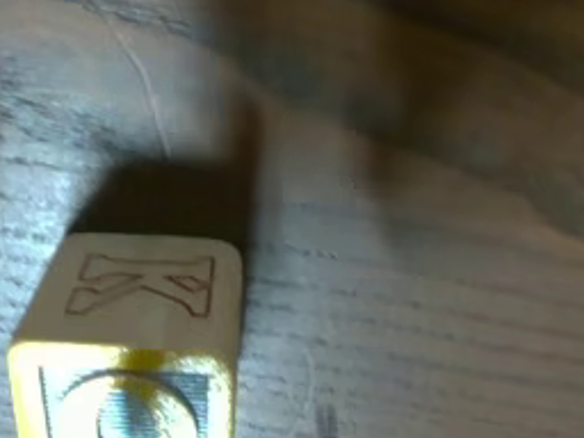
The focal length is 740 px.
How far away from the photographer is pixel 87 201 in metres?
0.12

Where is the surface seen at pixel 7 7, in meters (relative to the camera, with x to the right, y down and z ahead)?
(-0.041, -0.030, 0.102)

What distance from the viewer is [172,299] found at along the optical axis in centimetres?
10.3

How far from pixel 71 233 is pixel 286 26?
1.88 inches

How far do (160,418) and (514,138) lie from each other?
0.07 metres

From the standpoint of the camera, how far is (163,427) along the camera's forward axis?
3.84 inches

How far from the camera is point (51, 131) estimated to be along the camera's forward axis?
0.363 ft

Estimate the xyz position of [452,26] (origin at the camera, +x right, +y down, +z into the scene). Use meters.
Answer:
(0.022, -0.027, 0.107)

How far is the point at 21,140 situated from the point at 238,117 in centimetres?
3.4

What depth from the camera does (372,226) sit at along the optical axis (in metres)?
0.12

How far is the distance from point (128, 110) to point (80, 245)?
0.075ft

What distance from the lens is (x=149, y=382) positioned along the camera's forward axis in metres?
0.09

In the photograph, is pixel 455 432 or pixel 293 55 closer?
pixel 293 55

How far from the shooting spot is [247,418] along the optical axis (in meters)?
0.14

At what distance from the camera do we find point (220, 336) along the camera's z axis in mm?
98

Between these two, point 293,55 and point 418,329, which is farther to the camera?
point 418,329

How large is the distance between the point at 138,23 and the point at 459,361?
78 millimetres

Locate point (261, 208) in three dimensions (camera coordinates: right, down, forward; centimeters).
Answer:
(-0.5, -0.2, 11.8)

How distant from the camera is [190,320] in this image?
9.9 cm
